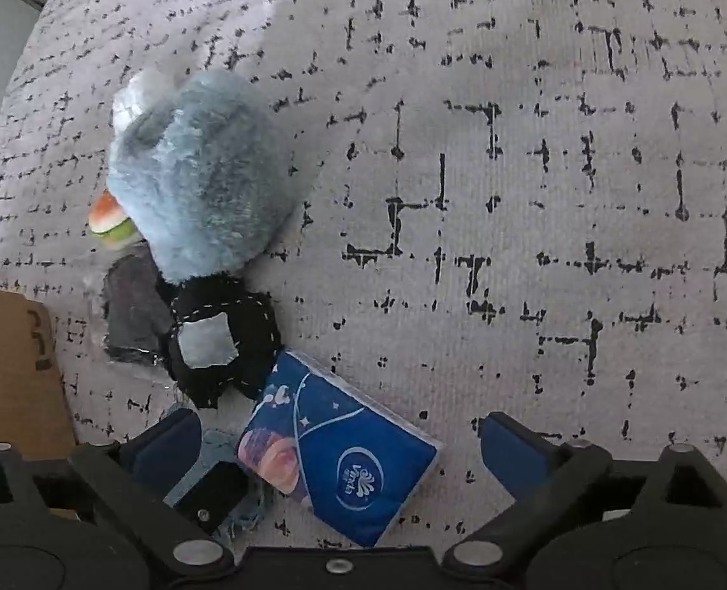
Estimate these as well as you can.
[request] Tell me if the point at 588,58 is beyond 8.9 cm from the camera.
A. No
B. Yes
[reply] B. Yes
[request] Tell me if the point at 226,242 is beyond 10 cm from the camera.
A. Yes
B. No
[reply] A. Yes
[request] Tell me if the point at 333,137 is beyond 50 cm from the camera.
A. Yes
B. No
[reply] B. No
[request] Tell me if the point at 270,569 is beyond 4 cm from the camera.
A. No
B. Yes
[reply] B. Yes
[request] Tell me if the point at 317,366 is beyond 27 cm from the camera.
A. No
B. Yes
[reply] A. No
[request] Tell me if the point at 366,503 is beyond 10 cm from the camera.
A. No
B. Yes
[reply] B. Yes
